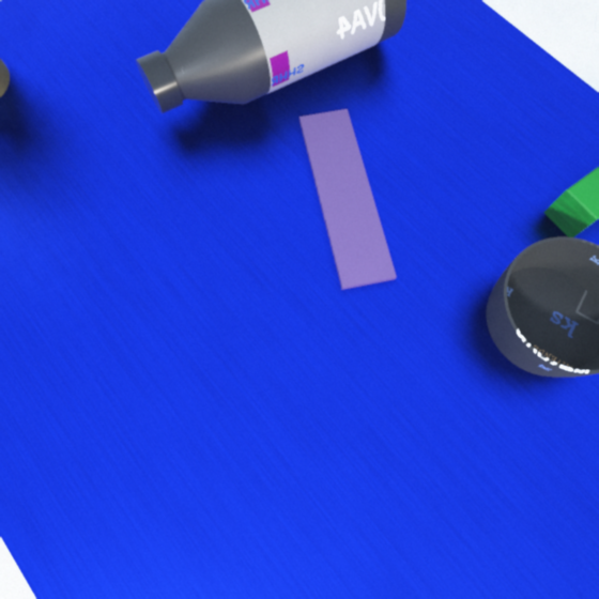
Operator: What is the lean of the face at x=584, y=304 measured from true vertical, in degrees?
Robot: 90
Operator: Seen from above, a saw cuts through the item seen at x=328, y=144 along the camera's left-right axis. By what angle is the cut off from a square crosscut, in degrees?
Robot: 13
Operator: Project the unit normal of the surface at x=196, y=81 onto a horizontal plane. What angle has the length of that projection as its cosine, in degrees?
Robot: 19
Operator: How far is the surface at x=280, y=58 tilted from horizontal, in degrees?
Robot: 71
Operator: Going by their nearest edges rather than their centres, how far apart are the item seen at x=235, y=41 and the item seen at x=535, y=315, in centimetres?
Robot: 15.6
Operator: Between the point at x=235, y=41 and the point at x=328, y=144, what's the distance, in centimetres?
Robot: 7.5
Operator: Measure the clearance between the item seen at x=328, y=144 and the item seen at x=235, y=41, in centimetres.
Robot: 2.0
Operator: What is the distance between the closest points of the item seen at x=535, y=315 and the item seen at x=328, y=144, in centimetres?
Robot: 5.0
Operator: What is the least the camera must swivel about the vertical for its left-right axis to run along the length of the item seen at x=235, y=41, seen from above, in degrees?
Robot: 30
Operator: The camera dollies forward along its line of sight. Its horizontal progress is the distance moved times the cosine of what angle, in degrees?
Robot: 71
